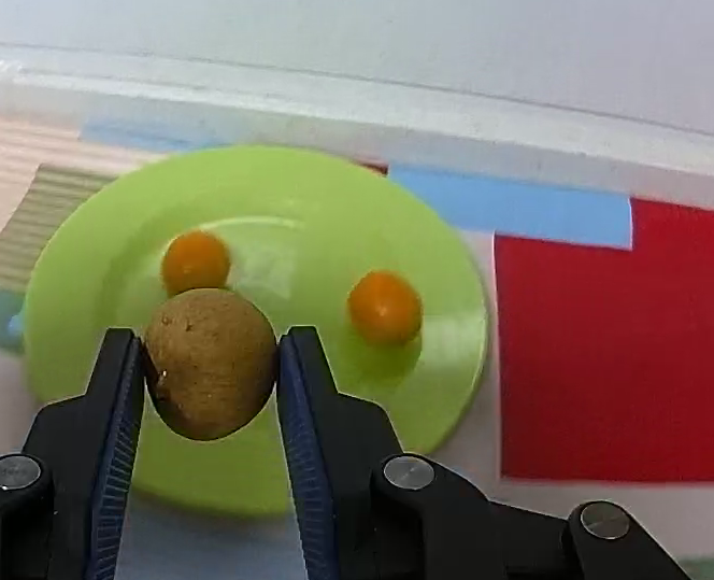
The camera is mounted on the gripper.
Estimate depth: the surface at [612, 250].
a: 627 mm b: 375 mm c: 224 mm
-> b
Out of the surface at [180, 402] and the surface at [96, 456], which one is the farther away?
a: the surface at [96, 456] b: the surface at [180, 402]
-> b
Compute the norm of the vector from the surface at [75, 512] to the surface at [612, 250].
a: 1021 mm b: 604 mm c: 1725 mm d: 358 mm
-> d
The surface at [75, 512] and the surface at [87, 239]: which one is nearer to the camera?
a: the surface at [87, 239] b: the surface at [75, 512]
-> b
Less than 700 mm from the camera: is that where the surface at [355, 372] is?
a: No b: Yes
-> b
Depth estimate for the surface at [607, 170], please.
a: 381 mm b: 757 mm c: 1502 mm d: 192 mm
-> a
